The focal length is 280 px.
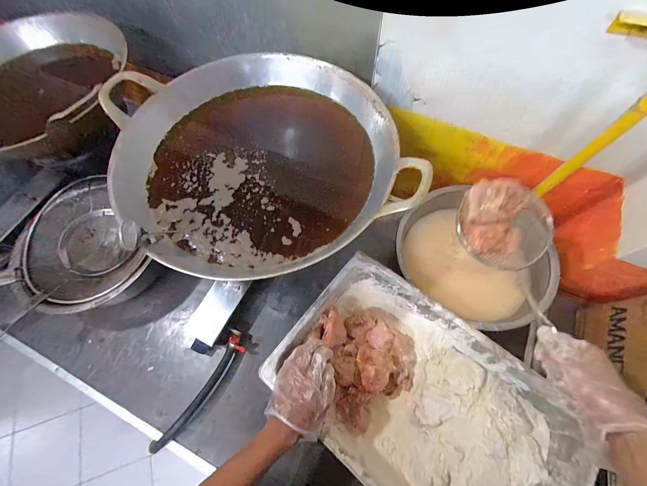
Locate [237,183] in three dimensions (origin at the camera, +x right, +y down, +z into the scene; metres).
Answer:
(-0.176, -0.121, 0.564)

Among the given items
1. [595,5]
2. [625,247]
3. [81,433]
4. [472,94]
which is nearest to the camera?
[595,5]

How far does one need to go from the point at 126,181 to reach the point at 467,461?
0.820m

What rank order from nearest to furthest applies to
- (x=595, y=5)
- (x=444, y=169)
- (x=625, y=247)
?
(x=595, y=5) < (x=625, y=247) < (x=444, y=169)

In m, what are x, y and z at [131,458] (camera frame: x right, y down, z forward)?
(-0.910, 1.019, 1.309)

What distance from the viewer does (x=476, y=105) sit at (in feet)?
2.073

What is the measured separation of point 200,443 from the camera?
592 mm

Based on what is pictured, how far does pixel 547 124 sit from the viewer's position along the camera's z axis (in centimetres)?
59.6

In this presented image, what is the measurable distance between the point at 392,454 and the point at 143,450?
1.380 m

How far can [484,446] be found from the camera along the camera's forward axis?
20.03 inches

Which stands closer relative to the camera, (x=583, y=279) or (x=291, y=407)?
(x=291, y=407)

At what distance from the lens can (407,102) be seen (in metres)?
0.675

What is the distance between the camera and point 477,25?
0.529 meters

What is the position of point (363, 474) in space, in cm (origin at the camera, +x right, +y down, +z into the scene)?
(6.5, 38.1, 45.5)

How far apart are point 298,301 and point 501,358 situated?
44.9cm

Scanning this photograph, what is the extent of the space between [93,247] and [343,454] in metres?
0.737

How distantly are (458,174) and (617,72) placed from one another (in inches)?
13.48

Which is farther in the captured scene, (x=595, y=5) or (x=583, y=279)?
(x=583, y=279)

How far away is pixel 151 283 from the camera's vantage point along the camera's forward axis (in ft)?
2.355

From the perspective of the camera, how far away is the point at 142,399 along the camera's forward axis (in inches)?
25.08

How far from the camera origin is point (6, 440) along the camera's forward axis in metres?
1.336

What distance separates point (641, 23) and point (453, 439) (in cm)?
72.0

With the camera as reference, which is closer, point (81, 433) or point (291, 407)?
point (291, 407)
